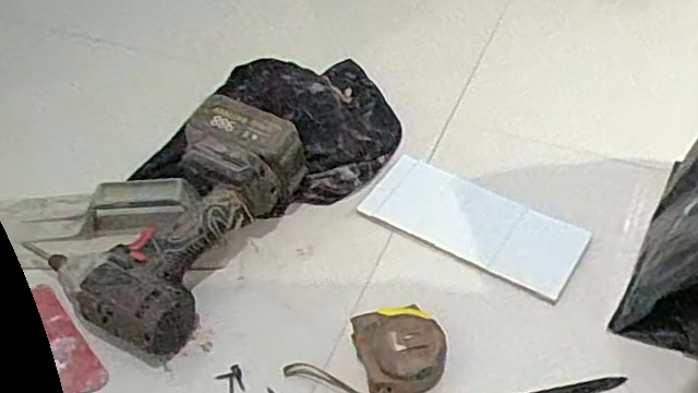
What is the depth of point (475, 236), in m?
0.66
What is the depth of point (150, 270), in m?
0.59
